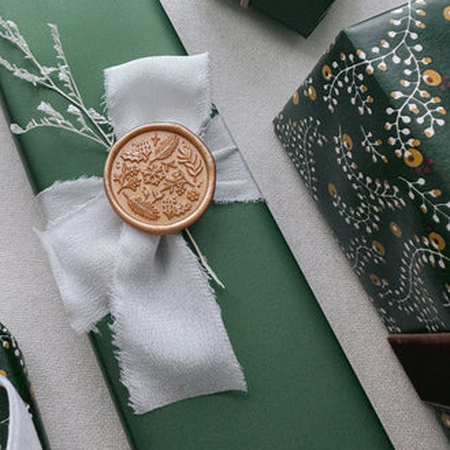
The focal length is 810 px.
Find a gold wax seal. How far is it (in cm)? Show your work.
Position in the image: (159, 178)
Endpoints: (104, 181), (214, 175)
Span in pixels = sqrt((214 - 104)**2 + (181 - 175)**2) = 110 px
Real span ~ 2.9 cm
Distance = focal length * real span / span in pixels = 810 * 2.9 / 110 = 21.4 cm
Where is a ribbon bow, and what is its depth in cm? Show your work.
Position in the image: (148, 263)
Endpoints: (148, 58), (151, 408)
Span in pixels = sqrt((151 - 148)**2 + (408 - 58)**2) = 350 px
Real span ~ 9.2 cm
Distance = focal length * real span / span in pixels = 810 * 9.2 / 350 = 21.3 cm
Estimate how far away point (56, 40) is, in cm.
23.2
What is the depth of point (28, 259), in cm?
25.3
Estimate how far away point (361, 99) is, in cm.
20.6
